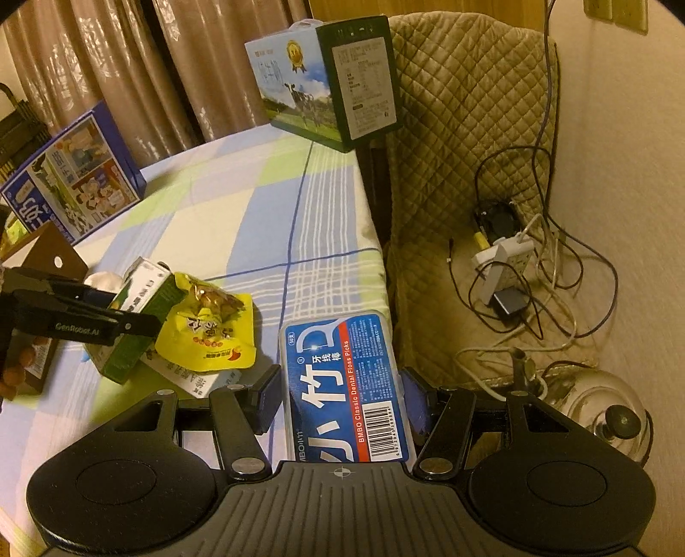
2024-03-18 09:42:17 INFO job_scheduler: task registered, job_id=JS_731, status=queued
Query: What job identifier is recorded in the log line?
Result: The recorded job identifier is JS_731.
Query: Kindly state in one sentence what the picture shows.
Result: The picture shows a gripper grasping a packaged item beside a cloth-covered table, with a cable-strewn chair nearby.
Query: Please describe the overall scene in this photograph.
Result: A black gripper holds a blue package with white lettering and a barcode near a table covered with a checkered cloth. Several boxes and a yellow packet rest on the table, and another gripper is visible at the left. To the right, a chair with a quilted cover holds a tangle of cables and a power strip, while patterned curtains hang in the background.
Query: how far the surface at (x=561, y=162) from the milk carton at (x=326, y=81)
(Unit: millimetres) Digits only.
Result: 556
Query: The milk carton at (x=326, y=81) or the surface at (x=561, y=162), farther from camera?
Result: surface at (x=561, y=162)
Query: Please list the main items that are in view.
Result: Boxes, packets, grippers, tablecloth, chair, cables, curtains
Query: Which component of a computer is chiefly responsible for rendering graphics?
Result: The graphics processing unit
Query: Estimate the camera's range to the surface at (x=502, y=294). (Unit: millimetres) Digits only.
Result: 570
